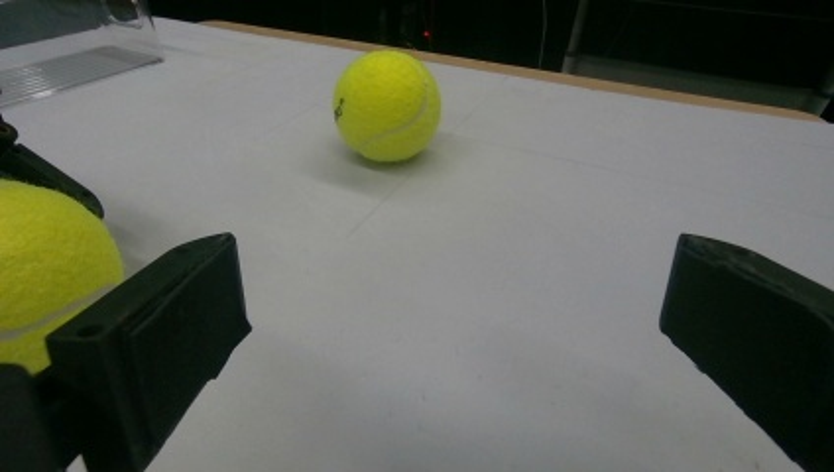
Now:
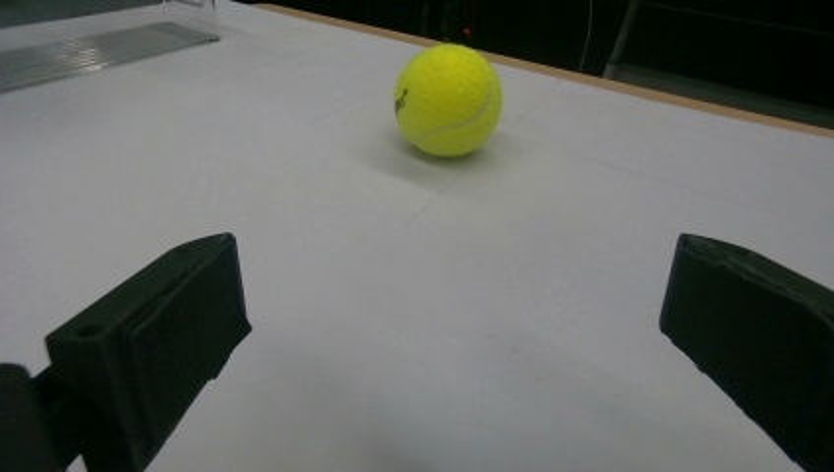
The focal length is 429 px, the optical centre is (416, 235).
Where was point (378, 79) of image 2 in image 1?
[326, 89]
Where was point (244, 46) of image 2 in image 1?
[189, 65]
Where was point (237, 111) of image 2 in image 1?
[179, 132]
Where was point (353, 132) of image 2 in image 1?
[298, 145]
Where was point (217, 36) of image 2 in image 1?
[160, 57]
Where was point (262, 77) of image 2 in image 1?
[207, 96]
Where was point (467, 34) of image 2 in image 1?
[427, 37]
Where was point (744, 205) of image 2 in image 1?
[684, 186]
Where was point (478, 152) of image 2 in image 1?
[424, 154]
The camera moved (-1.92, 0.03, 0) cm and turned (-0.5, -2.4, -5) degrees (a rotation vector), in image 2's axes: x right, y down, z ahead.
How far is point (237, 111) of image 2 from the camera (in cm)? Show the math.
In image 1: (179, 132)
Lens distortion: small
Corrected for the turn = (179, 132) rotated by (0.5, 2.4, 5) degrees = (211, 111)
Shift in x = 211 - 237 = -26 px
Pixels from centre = 211 - 416 = -205 px
Depth = (focal length * move right - pixels from centre * move ahead) / shift = (429 * (-1.92) - (-205) * 0) / (-26) = (-823.68 - 0) / (-26) = -823.68 / (-26) = 31.7 cm
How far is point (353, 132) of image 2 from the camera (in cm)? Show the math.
In image 1: (298, 145)
Lens distortion: small
Corrected for the turn = (298, 145) rotated by (0.5, 2.4, 5) degrees = (325, 133)
Shift in x = 325 - 353 = -28 px
Pixels from centre = 325 - 416 = -91 px
Depth = (focal length * move right - pixels from centre * move ahead) / shift = (429 * (-1.92) - (-91) * 0) / (-28) = (-823.68 - 0) / (-28) = -823.68 / (-28) = 29.4 cm
